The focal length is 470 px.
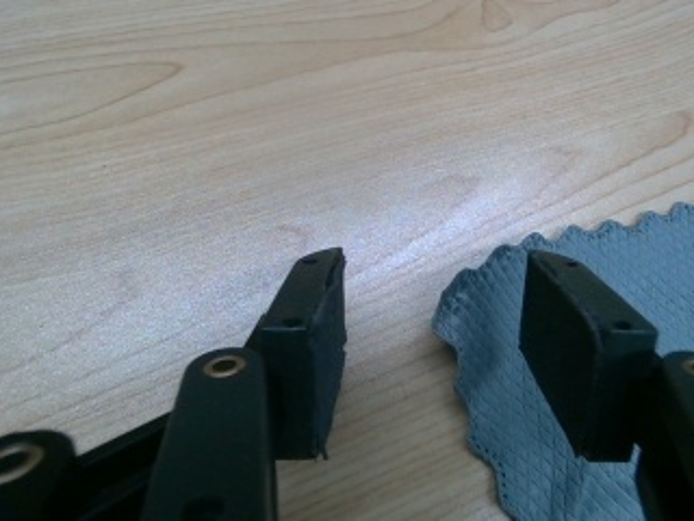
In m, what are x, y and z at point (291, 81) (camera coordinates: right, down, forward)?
(-0.016, -0.054, 0.144)

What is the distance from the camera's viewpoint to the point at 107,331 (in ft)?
0.374

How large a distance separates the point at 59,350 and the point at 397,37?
13.1cm

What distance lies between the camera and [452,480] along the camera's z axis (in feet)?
0.343

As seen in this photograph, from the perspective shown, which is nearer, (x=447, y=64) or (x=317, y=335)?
(x=317, y=335)

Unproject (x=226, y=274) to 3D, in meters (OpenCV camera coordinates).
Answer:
(-0.030, 0.004, 0.120)

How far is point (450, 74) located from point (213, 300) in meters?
0.100

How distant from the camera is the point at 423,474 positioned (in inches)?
4.13

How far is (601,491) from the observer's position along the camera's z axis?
0.088 metres

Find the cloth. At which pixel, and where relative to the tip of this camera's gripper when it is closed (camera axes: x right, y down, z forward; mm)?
(688, 283), offset (78, -1, 13)

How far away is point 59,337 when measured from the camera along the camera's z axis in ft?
0.371

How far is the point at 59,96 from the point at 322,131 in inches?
2.87

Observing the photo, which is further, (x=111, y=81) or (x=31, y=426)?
(x=111, y=81)

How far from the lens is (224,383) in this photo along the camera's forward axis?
0.217 ft

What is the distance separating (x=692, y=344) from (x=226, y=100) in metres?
0.147

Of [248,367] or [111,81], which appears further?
[111,81]

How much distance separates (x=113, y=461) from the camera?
65 mm

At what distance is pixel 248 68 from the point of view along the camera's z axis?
0.475 ft
